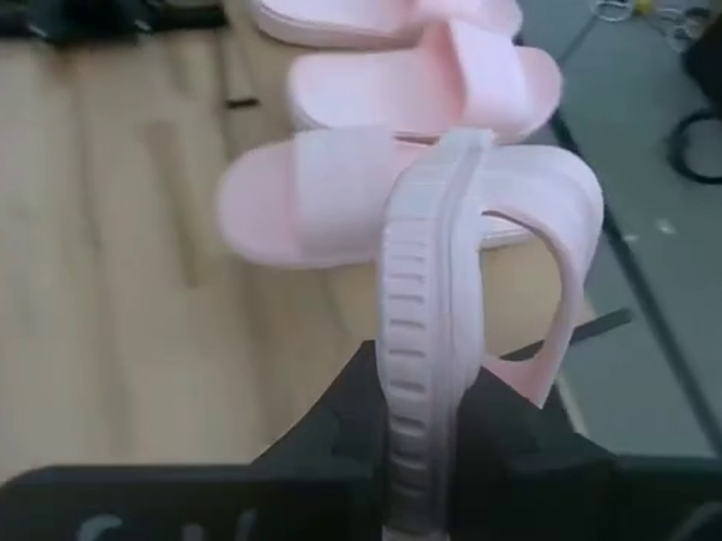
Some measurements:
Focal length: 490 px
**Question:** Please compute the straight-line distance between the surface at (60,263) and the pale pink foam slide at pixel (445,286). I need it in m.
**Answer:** About 0.487 m.

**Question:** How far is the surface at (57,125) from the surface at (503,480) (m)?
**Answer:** About 0.605 m.

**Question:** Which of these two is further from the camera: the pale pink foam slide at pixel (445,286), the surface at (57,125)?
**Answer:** The surface at (57,125).

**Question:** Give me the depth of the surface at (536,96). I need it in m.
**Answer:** About 0.426 m.

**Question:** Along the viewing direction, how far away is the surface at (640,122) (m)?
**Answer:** About 1.989 m.

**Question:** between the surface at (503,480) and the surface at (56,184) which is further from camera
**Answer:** The surface at (56,184).

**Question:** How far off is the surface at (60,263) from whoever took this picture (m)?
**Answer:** About 0.467 m.

